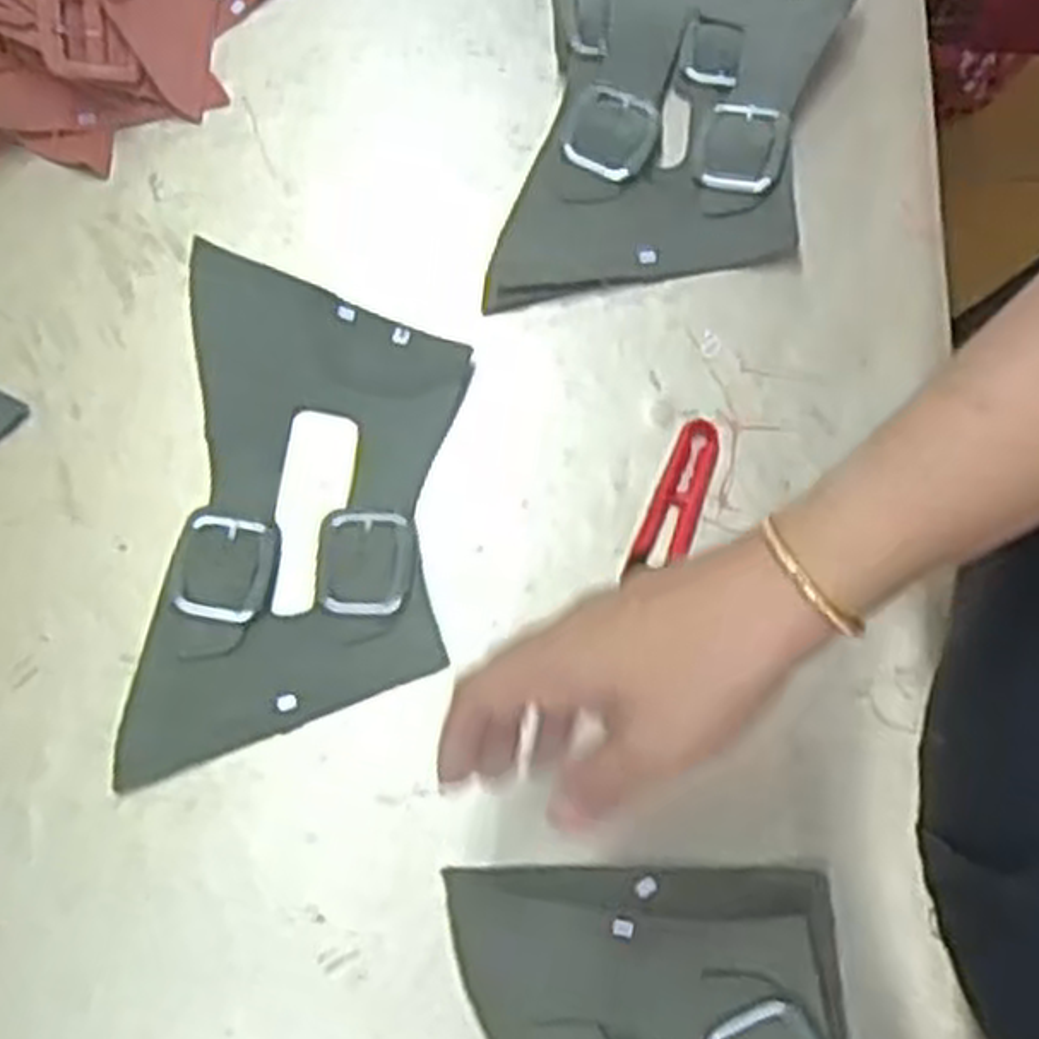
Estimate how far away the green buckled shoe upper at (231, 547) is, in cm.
58.2
